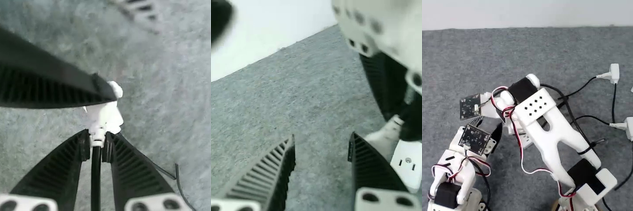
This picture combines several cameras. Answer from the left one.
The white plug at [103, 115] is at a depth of 0.120 m.
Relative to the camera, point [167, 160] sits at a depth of 0.272 m.
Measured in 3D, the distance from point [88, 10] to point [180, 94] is 0.138 m.
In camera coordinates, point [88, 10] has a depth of 0.190 m.
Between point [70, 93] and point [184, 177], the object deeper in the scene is point [184, 177].
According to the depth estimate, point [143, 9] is 0.193 m from the camera.
